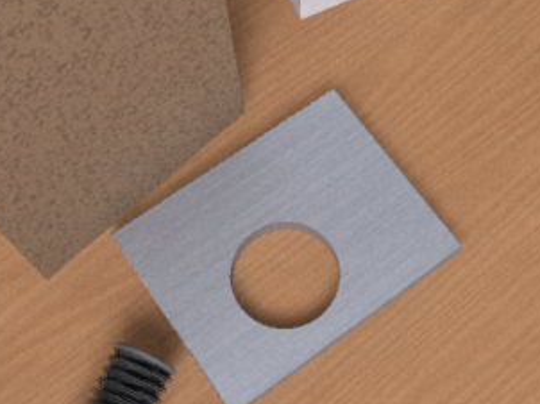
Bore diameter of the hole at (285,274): 3.3 cm
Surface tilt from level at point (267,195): 0 degrees
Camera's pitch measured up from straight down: 20 degrees
